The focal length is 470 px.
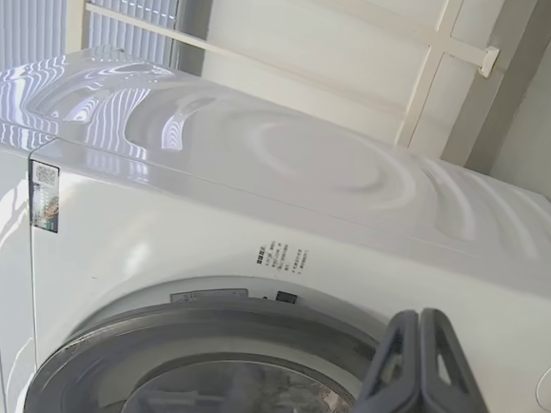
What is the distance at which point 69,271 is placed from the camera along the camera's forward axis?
0.48 metres

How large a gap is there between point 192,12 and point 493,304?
3.285ft

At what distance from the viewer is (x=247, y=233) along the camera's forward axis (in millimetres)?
444

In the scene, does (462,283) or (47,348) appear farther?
(47,348)

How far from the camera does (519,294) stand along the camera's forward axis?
0.43 metres

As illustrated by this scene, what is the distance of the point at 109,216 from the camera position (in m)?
0.45

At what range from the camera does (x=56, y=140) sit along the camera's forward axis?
0.46 metres

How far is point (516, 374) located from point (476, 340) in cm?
7.6

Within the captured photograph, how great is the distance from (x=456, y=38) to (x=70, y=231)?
37.52 inches

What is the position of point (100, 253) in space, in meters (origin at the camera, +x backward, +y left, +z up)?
(-0.473, 0.152, -0.043)

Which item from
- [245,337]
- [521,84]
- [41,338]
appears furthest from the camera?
[521,84]

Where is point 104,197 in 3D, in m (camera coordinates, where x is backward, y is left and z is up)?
(-0.445, 0.138, 0.007)

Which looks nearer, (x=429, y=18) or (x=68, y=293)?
(x=68, y=293)

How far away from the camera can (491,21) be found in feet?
3.62

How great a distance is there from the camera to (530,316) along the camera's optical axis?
17.38 inches

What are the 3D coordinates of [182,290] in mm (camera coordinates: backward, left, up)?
(-461, 82, -77)

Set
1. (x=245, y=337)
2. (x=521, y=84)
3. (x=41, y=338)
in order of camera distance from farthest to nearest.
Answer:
1. (x=521, y=84)
2. (x=41, y=338)
3. (x=245, y=337)

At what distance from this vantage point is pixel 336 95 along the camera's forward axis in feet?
3.95

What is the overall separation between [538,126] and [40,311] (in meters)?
0.92

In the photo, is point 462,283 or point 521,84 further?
point 521,84

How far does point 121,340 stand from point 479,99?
0.98 metres

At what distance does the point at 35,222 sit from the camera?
46.3cm

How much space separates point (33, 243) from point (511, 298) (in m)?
0.45
